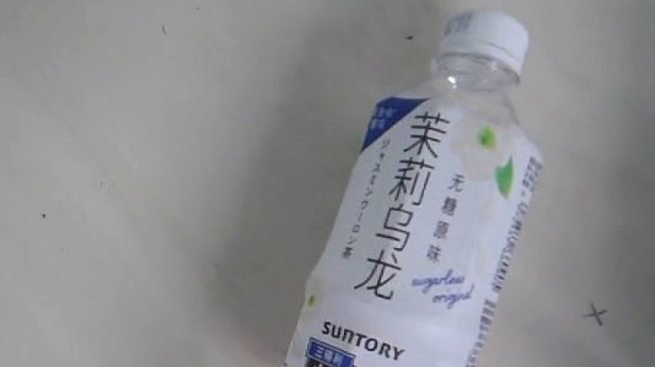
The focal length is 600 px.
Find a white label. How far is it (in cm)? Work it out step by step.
Position in the image: (404, 305)
Endpoints: (308, 283), (484, 339)
Size in pixels = √((484 − 308)² + (339 − 283)²) = 185 px
Actual size ≈ 5.9 cm
Depth = focal length × actual size ÷ size in pixels = 600 × 5.9 ÷ 185 = 19.1 cm
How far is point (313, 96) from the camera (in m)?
0.247
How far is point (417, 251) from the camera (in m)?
0.182
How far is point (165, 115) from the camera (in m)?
0.246
